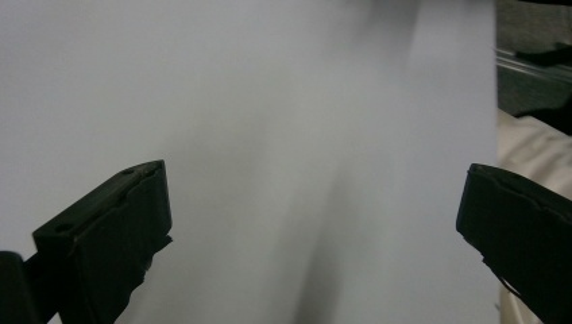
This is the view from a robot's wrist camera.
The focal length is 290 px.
> Please report the distance between the lens and the spot at column 207, row 114.
[a] 0.20 m
[b] 0.33 m
a
> Can you estimate how far the spot at column 509, row 38 is from the spot at column 418, row 54?
[a] 0.64 m
[b] 0.32 m
[c] 1.30 m
[d] 0.16 m
c
> Which is farther out, the spot at column 354, row 278 or the spot at column 536, row 224?
[a] the spot at column 354, row 278
[b] the spot at column 536, row 224
a
